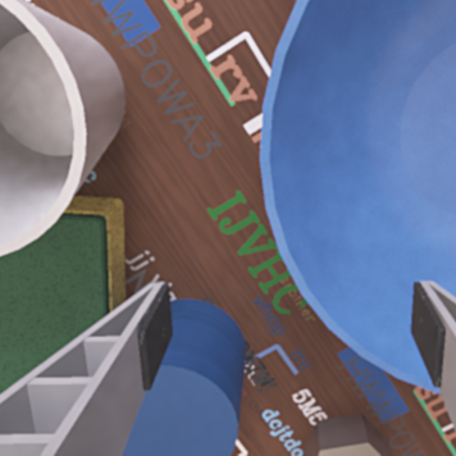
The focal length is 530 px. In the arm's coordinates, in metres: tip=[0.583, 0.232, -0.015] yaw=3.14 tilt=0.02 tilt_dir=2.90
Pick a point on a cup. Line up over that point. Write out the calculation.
Cup: pixel (28, 117)
Spot straight below the gripper: (287, 230)
Error right in the picture ≈ -0.102 m
Error up in the picture ≈ 0.033 m
Picture right, in the arm's axes = (cos(yaw), sin(yaw)) = (cos(3.14), sin(3.14)) = (-1.000, 0.002)
Picture up, in the arm's axes = (-sin(yaw), cos(yaw)) = (-0.002, -1.000)
Move = error right × picture right + error up × picture up = -0.102 × (-1.000, 0.002) + 0.033 × (-0.002, -1.000) = (0.102, -0.033) m
New position = tip + move = (0.583, 0.232) + (0.102, -0.033) = (0.685, 0.199) m
Length of the move = √(0.102² + (-0.033)²) = 0.107 m
Lined up before the move (within 0.02 m)? 0.107 ≥ 0.02, so no
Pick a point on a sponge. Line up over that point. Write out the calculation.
Sponge: pixel (42, 295)
Spot straight below the gripper: (287, 230)
Error right in the picture ≈ -0.095 m
Error up in the picture ≈ -0.033 m
Picture right, in the arm's axes = (cos(yaw), sin(yaw)) = (cos(3.14), sin(3.14)) = (-1.000, 0.002)
Picture up, in the arm's axes = (-sin(yaw), cos(yaw)) = (-0.002, -1.000)
Move = error right × picture right + error up × picture up = -0.095 × (-1.000, 0.002) + (-0.033) × (-0.002, -1.000) = (0.095, 0.033) m
New position = tip + move = (0.583, 0.232) + (0.095, 0.033) = (0.678, 0.265) m
Length of the move = √(0.095² + 0.033²) = 0.101 m
Lined up before the move (within 0.02 m)? 0.101 ≥ 0.02, so no
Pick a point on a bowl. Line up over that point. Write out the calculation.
Bowl: pixel (454, 155)
Spot straight below the gripper: (287, 230)
Error right in the picture ≈ 0.069 m
Error up in the picture ≈ 0.015 m
Picture right, in the arm's axes = (cos(yaw), sin(yaw)) = (cos(3.14), sin(3.14)) = (-1.000, 0.002)
Picture up, in the arm's axes = (-sin(yaw), cos(yaw)) = (-0.002, -1.000)
Move = error right × picture right + error up × picture up = 0.069 × (-1.000, 0.002) + 0.015 × (-0.002, -1.000) = (-0.069, -0.015) m
New position = tip + move = (0.583, 0.232) + (-0.069, -0.015) = (0.514, 0.217) m
Length of the move = √((-0.069)² + (-0.015)²) = 0.071 m
Lined up before the move (within 0.02 m)? 0.071 ≥ 0.02, so no
